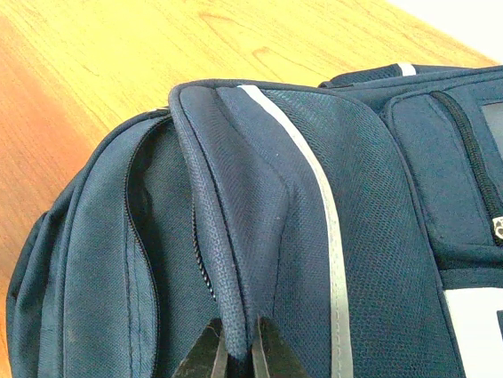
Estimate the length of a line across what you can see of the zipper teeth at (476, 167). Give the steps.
Real size ≈ 9.1 cm
Edges: (443, 93), (498, 217)
Size in pixels = √((498 - 443)² + (217 - 93)²) = 136 px
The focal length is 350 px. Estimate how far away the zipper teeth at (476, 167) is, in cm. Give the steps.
Distance from the camera = focal length × real size / size in pixels = 350 × 9.1 / 136 = 23.4 cm
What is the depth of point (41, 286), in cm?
21.9
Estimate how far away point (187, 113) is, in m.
0.140
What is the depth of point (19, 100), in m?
0.415
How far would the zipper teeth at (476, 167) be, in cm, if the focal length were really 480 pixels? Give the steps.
Distance from the camera = focal length × real size / size in pixels = 480 × 9.1 / 136 = 32.1 cm
